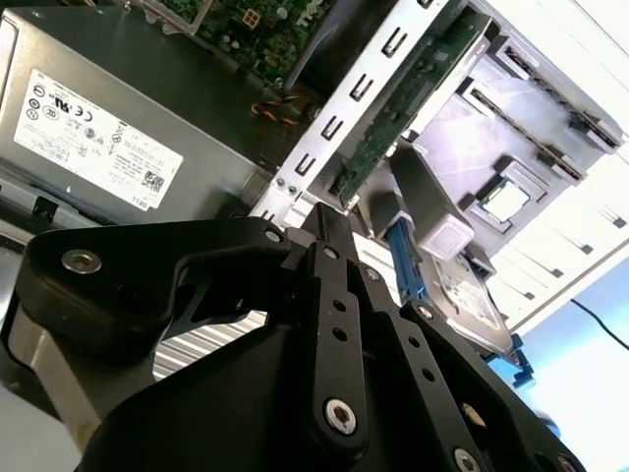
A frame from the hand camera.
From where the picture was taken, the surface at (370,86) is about 17.0 cm away.
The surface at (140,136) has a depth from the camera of 19.8 cm.
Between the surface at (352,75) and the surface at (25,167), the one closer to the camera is the surface at (352,75).
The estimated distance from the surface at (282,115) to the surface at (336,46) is 10.2 cm.
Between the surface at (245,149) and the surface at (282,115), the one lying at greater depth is the surface at (282,115).
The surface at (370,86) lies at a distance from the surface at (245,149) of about 7.7 cm.
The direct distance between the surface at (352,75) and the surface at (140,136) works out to 11.2 cm.
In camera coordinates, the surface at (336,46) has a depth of 17.7 cm.
